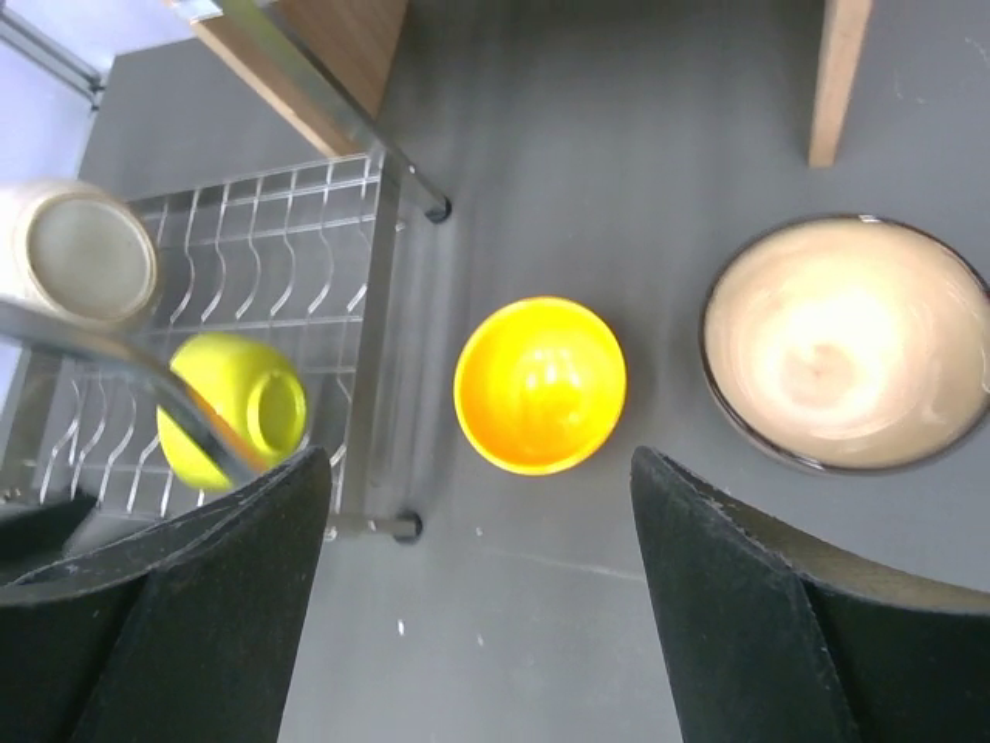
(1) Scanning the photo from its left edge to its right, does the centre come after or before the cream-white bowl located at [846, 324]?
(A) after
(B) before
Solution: (B) before
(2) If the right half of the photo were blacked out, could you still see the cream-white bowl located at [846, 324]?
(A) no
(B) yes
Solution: (A) no
